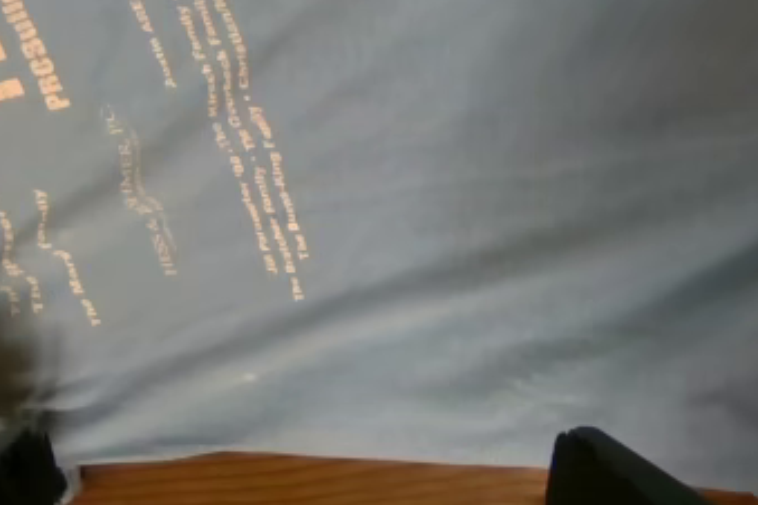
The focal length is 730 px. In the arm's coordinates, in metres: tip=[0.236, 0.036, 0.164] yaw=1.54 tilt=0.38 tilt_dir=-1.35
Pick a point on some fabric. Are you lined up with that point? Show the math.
Fabric: pixel (374, 130)
Where the gripper would land: (499, 57)
Error right in the image ~ -0.041 m
Error up in the image ~ -0.033 m
Image right, in the arm's axes = (cos(yaw), sin(yaw)) = (cos(1.54), sin(1.54)) = (0.031, 1.000)
Image up, in the arm's axes = (-sin(yaw), cos(yaw)) = (-1.000, 0.031)
Move = error right * image right + error up * image up = -0.041 * (0.031, 1.000) + (-0.033) * (-1.000, 0.031) = (0.032, -0.042) m
Target = tip + move = (0.236, 0.036) + (0.032, -0.042) = (0.268, -0.006) m
Distance to move = sqrt(0.032**2 + (-0.042)**2) = 0.053 m
Lined up (within 0.02 m)? 0.053 >= 0.02, so no
